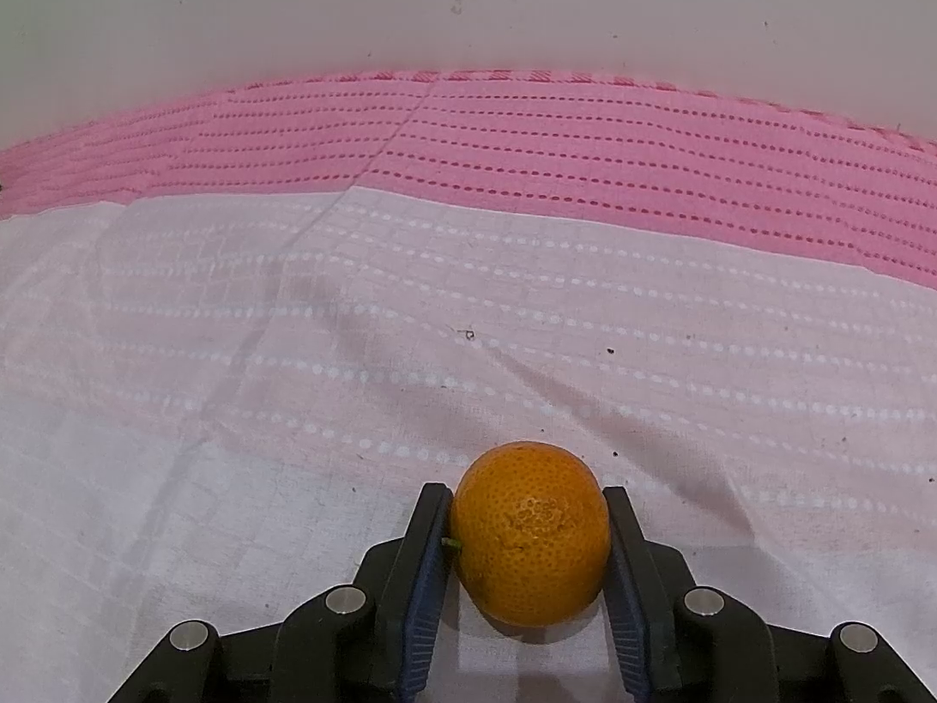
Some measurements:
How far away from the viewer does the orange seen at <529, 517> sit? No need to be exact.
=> 0.09 meters
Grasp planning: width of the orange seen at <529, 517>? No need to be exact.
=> 0.03 meters
